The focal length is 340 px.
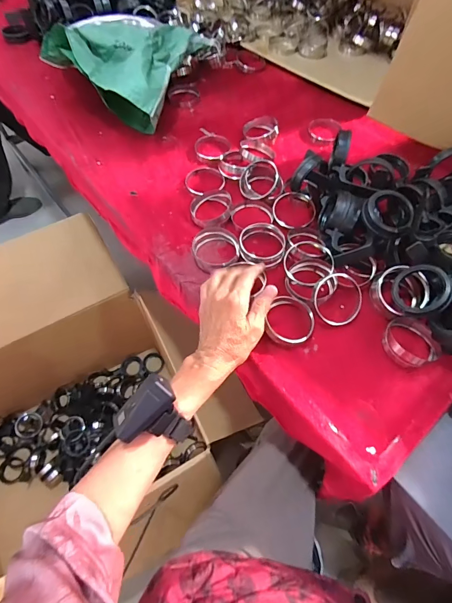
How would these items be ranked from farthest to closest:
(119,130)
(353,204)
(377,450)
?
(119,130)
(353,204)
(377,450)

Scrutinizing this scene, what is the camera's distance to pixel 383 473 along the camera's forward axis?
0.390 m

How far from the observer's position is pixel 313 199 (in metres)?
0.562

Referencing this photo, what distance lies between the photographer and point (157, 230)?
1.854 feet

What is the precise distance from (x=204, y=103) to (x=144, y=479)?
2.438 ft

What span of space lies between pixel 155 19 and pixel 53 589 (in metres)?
1.074

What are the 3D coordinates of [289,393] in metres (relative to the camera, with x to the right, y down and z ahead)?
(0.081, 0.118, 0.435)

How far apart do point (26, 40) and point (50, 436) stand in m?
1.115

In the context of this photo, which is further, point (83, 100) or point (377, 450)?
point (83, 100)

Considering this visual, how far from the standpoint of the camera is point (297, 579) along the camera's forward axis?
1.386 feet

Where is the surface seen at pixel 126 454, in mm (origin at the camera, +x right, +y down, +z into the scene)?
(-105, 161, 357)

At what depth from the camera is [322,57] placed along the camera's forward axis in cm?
82.8

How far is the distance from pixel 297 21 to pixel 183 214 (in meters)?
0.701

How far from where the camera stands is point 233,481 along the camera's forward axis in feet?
1.925

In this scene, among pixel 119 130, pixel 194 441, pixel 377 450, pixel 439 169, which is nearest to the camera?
pixel 377 450

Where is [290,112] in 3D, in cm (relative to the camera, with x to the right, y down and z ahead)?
(14.0, -40.8, 73.0)

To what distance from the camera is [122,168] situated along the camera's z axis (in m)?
0.640

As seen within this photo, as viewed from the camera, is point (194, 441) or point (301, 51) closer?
point (301, 51)

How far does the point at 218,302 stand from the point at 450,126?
1.805 ft

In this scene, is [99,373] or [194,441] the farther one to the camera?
[99,373]

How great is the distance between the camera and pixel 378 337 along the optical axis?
18.76 inches

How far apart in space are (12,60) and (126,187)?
1.800 ft

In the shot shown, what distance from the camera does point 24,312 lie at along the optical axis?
86.4cm
